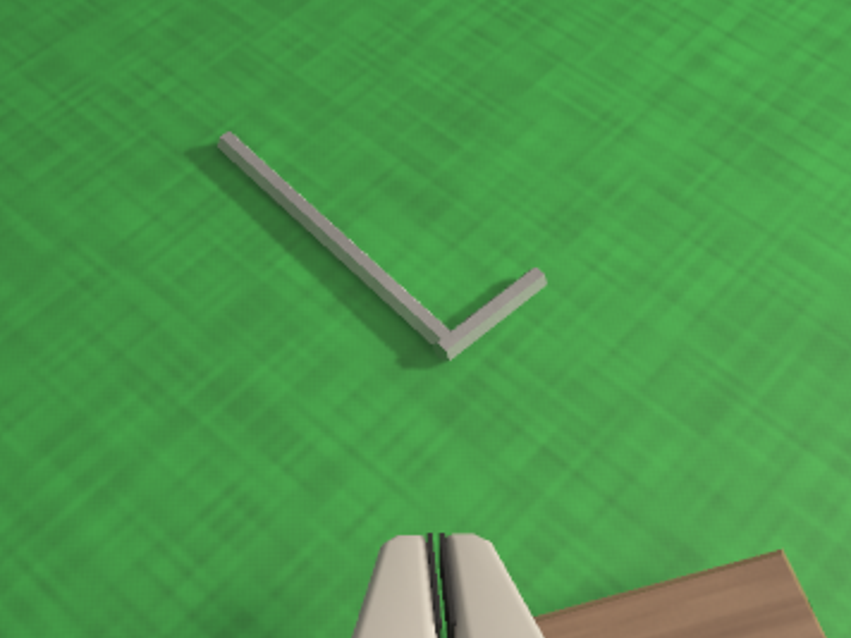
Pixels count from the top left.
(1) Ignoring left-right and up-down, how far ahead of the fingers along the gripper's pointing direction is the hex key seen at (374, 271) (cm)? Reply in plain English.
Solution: Along the tool axis, the hex key seen at (374, 271) sits beyond the tool tip by 10 cm.
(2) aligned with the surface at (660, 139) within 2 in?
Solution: No.
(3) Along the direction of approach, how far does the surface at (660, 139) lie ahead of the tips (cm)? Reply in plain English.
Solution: Counting only the direction the gripper points, the surface at (660, 139) is ahead of the jaw tips by 14 cm.
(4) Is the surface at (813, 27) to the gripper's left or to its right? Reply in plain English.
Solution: Measured against the claw, the surface at (813, 27) lies right.
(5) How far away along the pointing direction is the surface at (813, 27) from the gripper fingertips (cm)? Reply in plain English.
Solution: For the fingertips to be even with the surface at (813, 27), the arm must advance 17 cm.
